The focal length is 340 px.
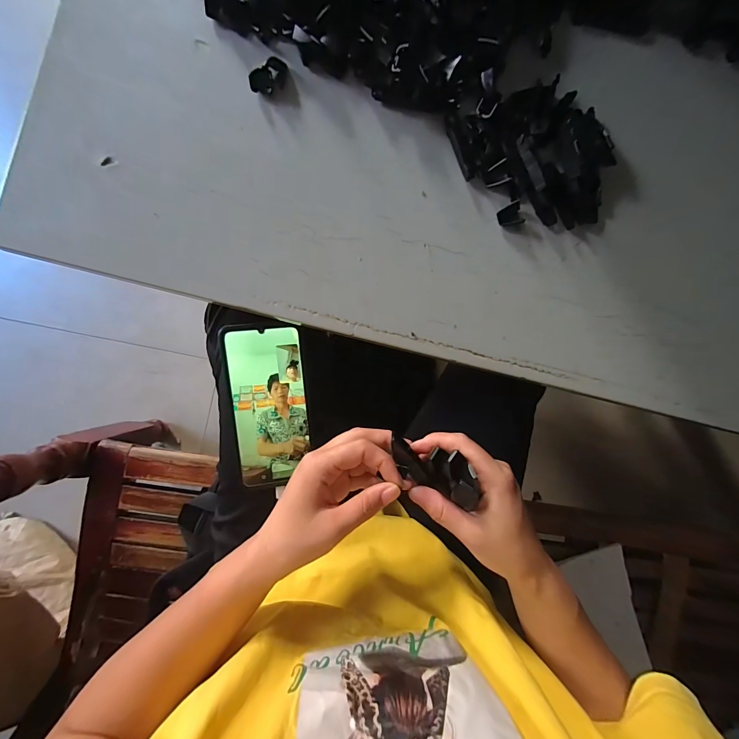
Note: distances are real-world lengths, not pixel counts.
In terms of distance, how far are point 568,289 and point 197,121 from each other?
1.202 ft

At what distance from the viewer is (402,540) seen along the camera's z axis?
1.151ft

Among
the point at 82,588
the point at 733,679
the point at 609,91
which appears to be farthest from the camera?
the point at 733,679

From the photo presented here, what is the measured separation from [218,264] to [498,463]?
27.9 cm

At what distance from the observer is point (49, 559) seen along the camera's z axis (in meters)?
0.724

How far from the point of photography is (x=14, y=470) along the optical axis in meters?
0.397

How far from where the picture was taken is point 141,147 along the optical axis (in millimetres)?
291

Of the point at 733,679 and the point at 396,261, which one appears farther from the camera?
the point at 733,679

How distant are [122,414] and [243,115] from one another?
81.8cm

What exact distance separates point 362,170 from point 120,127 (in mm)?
207

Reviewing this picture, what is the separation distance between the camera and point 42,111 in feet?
0.906

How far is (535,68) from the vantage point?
0.317m

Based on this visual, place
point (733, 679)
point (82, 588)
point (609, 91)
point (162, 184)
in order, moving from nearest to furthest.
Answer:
point (162, 184), point (609, 91), point (82, 588), point (733, 679)

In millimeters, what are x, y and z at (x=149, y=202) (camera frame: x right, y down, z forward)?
(-187, -143, 289)

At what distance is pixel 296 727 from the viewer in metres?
0.185

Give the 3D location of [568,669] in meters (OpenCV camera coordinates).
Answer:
(0.148, 0.223, 0.252)

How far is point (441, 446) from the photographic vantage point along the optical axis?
0.267 metres

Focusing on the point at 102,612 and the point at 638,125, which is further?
the point at 102,612

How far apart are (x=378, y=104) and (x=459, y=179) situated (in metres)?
0.099

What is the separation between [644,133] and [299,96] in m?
0.325

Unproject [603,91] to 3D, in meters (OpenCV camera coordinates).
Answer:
(0.222, -0.264, 0.321)

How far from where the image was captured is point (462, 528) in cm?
25.2

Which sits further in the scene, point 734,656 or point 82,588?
point 734,656
